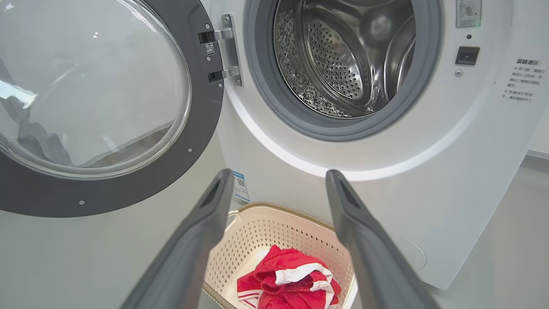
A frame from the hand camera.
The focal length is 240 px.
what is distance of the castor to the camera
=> I can't answer that: there isn't a castor in the photo.
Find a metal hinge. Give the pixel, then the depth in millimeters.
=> (225, 49), 457 millimeters
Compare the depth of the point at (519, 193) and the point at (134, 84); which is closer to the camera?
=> Should be the point at (134, 84).
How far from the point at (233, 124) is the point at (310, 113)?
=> Around 180 millimeters, point to point.
